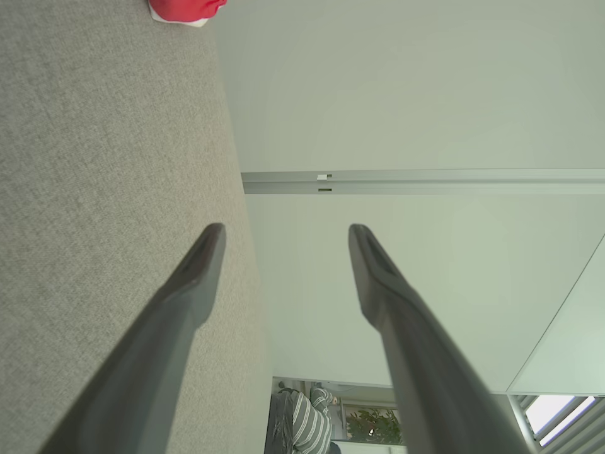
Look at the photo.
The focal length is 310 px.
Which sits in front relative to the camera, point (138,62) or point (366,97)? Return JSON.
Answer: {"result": "point (138,62)"}
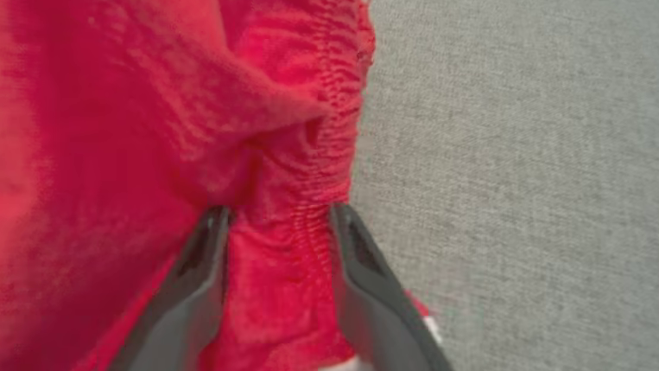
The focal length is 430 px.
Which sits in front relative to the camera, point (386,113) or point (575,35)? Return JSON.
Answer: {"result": "point (386,113)"}
